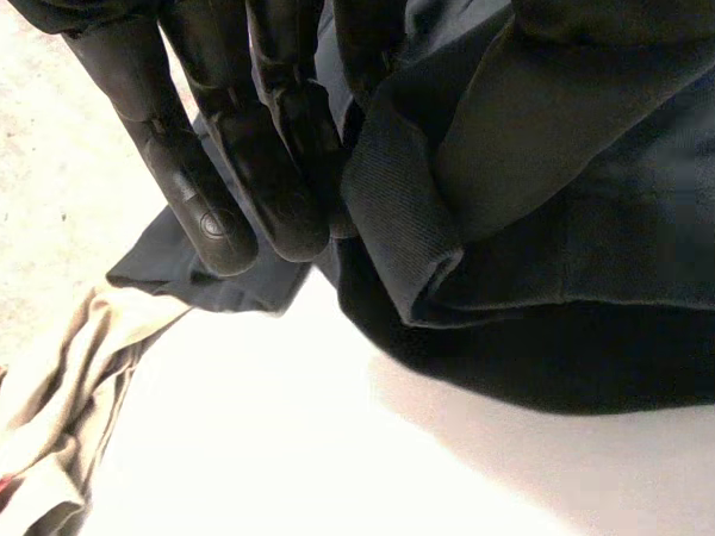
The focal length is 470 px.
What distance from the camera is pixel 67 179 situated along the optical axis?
0.649 m

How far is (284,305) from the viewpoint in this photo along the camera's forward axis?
0.851 feet

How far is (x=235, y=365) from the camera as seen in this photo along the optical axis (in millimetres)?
256

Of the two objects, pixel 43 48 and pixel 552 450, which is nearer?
pixel 552 450

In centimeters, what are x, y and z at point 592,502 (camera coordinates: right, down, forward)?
(6.3, 6.2, 12.4)

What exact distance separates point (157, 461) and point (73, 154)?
0.560 m

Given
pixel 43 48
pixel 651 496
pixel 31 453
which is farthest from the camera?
pixel 43 48

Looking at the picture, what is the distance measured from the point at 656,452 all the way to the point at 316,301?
15.8 cm

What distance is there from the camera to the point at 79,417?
34.9 cm

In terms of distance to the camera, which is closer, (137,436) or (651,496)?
(651,496)

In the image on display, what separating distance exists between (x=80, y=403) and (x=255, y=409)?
200mm

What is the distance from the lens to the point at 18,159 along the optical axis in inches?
24.26

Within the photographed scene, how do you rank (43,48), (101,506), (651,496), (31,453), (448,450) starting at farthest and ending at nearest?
(43,48) > (31,453) > (101,506) > (448,450) > (651,496)

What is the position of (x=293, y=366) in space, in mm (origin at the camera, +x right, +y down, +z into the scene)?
(-30, 47, 223)

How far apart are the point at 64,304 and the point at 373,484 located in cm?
67.9

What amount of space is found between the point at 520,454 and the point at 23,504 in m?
0.275

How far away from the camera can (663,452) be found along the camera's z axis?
0.123 meters

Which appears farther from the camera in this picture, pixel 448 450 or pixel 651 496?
pixel 448 450

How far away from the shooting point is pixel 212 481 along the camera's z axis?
0.209 m

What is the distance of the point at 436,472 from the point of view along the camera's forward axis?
15.1 cm

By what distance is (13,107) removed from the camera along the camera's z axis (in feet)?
1.978

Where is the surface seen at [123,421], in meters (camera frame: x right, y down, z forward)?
(-0.154, 0.101, 0.304)

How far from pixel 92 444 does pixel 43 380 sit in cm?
12.7
